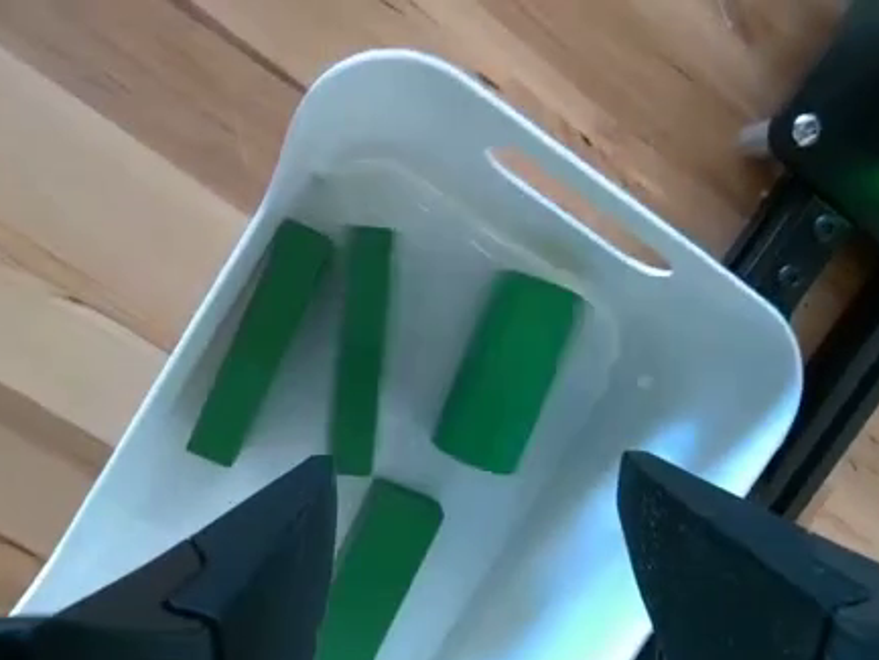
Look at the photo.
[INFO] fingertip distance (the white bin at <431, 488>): 13 centimetres
